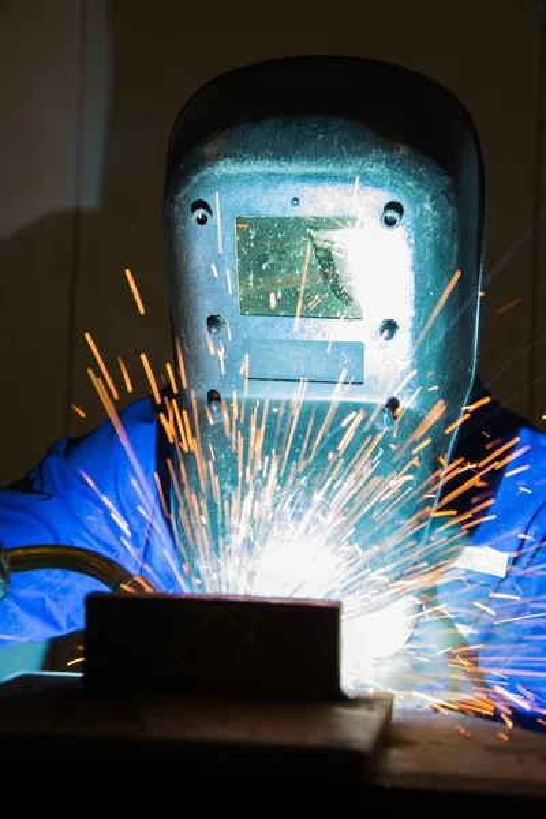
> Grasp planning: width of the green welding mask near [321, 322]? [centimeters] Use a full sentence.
The green welding mask near [321, 322] has a width of 20.8 cm.
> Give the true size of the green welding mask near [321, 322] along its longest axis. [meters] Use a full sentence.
The actual length of the green welding mask near [321, 322] is close to 0.370 m.
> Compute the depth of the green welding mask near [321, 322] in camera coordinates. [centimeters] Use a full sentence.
Relative to the camera, the green welding mask near [321, 322] sits at a depth of 90.3 cm.
